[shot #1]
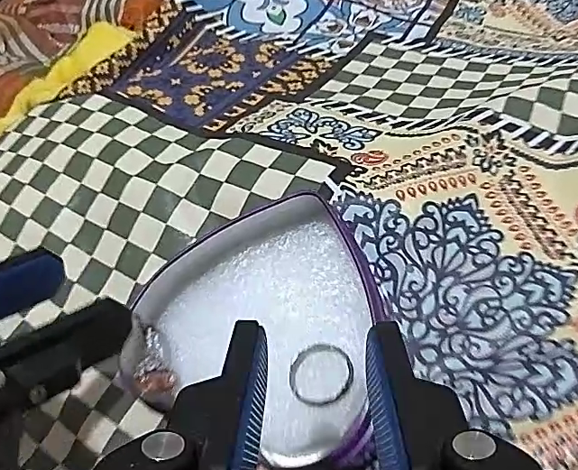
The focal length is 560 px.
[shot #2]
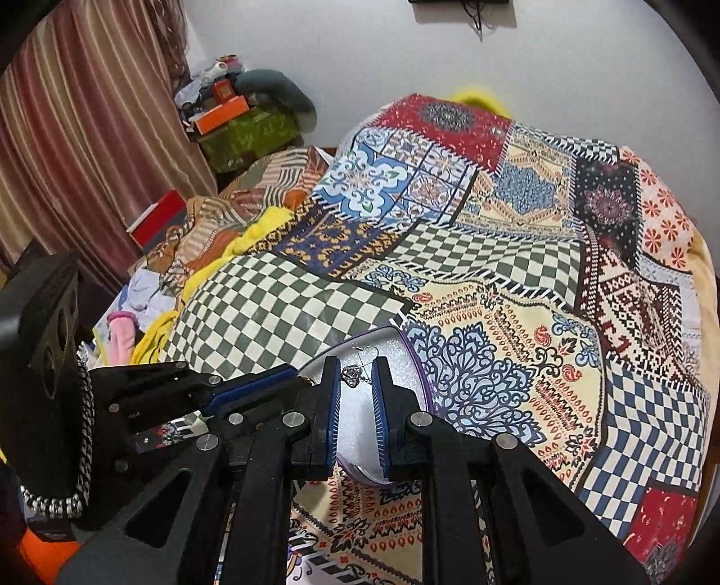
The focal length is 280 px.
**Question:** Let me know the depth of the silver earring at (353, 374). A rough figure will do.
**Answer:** It's roughly 18 cm from the lens.

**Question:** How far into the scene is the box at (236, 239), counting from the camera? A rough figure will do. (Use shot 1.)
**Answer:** Roughly 22 cm from the viewpoint.

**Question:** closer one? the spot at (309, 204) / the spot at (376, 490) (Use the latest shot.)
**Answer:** The spot at (376, 490), I think.

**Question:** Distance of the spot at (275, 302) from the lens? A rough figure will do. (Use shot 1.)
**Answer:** It's about 20 cm away.

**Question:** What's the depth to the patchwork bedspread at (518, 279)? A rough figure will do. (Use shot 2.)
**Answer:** It's roughly 22 cm from the lens.

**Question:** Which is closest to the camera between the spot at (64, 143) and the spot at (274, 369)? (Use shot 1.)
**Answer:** The spot at (274, 369) is the nearer one.

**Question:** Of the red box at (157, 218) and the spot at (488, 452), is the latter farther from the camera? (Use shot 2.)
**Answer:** No.

